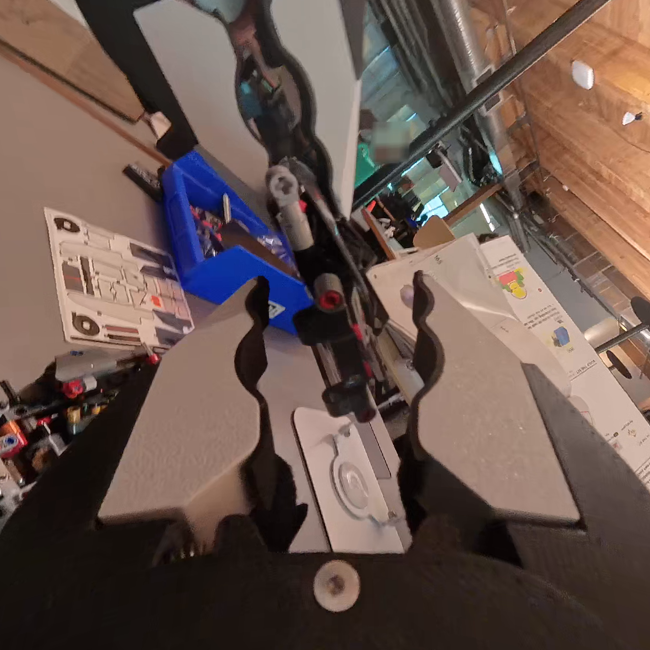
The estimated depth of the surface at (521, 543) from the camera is 58 millimetres.
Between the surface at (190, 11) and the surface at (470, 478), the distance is 155 millimetres.
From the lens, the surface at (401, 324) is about 457 millimetres away.
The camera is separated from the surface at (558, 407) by 79 millimetres.
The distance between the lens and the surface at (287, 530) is 363 millimetres.
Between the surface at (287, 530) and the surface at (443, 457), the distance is 340 millimetres.
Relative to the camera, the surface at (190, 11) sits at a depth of 125 millimetres.
